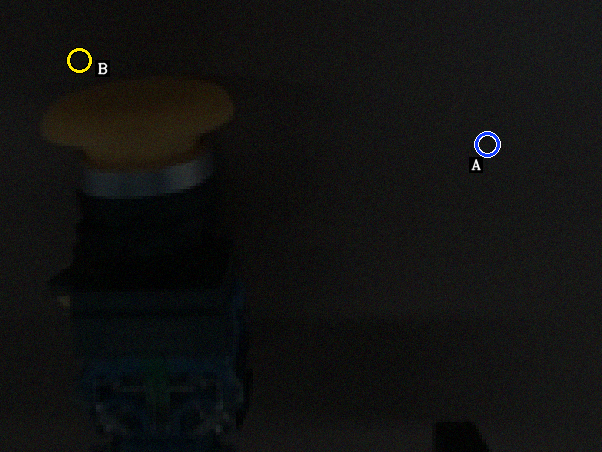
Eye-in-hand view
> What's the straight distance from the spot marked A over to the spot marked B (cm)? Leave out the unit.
9.5
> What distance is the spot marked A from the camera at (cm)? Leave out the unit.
18.2
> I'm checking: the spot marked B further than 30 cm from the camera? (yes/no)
no
